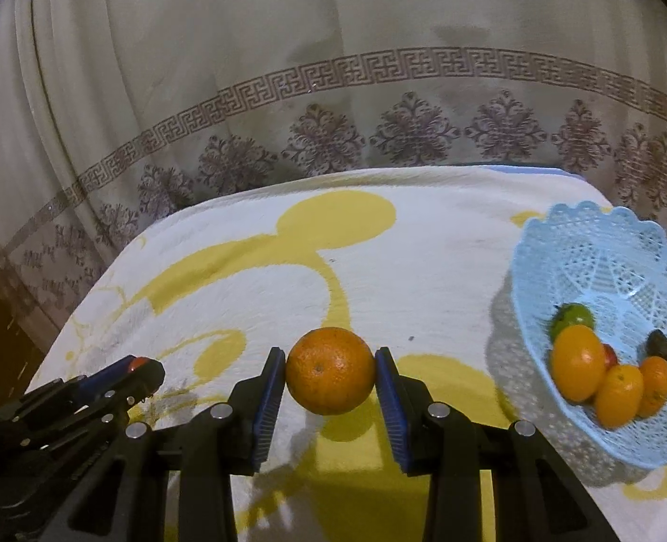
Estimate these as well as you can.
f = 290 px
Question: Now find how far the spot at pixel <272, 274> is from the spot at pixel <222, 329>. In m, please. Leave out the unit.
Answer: 0.076

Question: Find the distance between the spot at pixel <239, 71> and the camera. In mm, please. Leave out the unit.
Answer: 359

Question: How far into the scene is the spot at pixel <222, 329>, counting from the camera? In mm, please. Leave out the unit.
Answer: 253

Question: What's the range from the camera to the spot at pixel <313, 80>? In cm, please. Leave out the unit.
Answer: 38.3

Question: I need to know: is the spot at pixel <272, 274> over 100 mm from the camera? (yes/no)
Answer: Yes.

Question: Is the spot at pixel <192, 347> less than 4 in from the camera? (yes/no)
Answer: No.

